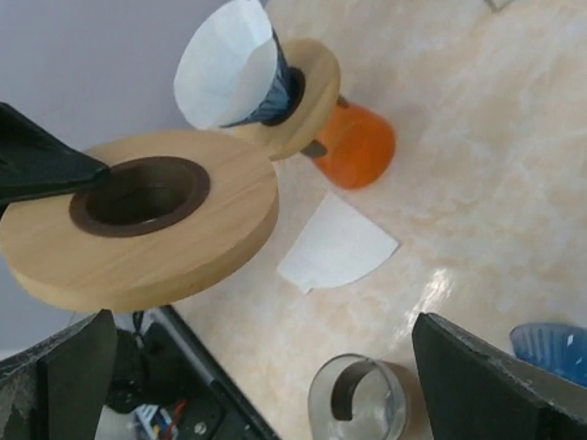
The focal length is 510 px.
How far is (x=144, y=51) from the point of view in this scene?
76.2 cm

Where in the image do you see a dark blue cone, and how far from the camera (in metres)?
(275, 86), 0.421 metres

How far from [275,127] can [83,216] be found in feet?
0.93

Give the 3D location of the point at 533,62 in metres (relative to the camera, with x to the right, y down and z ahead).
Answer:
(0.223, -0.146, 0.488)

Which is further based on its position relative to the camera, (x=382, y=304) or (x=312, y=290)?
(x=312, y=290)

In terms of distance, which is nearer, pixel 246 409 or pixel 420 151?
pixel 420 151

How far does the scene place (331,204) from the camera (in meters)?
0.59

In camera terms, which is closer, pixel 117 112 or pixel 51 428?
pixel 51 428

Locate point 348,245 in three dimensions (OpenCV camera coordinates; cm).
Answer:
(6.0, 2.9, 55.4)

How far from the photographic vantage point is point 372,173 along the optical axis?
55.0 centimetres

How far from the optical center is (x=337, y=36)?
2.195ft

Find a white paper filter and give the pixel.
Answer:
[226, 60]

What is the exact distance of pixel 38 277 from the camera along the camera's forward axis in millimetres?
181

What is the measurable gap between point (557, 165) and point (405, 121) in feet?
0.55

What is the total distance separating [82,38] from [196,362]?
1.537 ft

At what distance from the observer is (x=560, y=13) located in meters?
0.49

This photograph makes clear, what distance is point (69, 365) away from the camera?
10.9 centimetres

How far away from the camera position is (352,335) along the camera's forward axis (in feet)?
1.70

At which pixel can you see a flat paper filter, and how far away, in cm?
(337, 242), 56.6 cm

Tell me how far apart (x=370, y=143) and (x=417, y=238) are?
0.361 ft
